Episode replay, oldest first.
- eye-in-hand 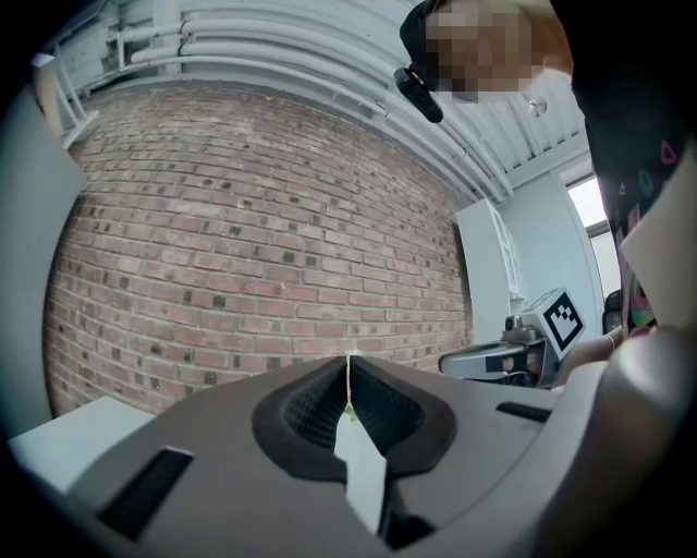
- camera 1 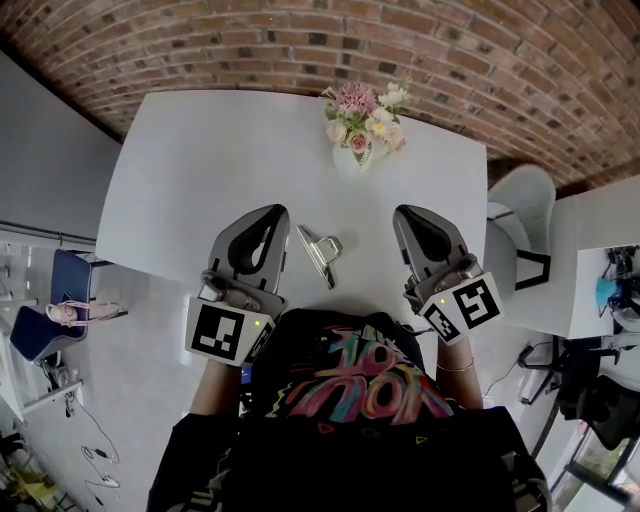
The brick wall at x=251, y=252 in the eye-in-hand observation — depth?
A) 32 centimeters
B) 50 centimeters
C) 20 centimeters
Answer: B) 50 centimeters
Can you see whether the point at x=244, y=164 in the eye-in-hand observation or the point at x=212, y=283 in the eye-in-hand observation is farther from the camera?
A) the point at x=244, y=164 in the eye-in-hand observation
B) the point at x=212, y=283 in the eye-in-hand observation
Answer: A) the point at x=244, y=164 in the eye-in-hand observation
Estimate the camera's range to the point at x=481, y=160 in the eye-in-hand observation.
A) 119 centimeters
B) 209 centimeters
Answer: A) 119 centimeters
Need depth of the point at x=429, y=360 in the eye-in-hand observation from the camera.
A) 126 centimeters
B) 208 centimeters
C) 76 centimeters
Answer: C) 76 centimeters
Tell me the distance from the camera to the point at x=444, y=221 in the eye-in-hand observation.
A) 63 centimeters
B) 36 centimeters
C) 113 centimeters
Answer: C) 113 centimeters
